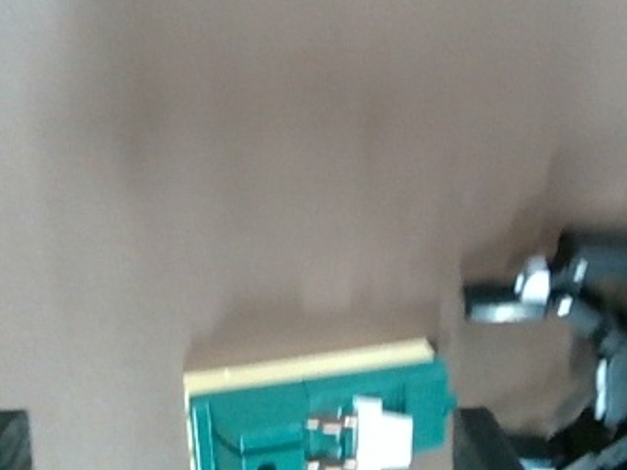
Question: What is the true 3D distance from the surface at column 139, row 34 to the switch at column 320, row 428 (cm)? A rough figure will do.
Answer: 18

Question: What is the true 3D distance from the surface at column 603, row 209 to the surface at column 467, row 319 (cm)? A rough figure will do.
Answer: 8

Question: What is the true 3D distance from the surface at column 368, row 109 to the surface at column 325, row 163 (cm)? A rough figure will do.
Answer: 3

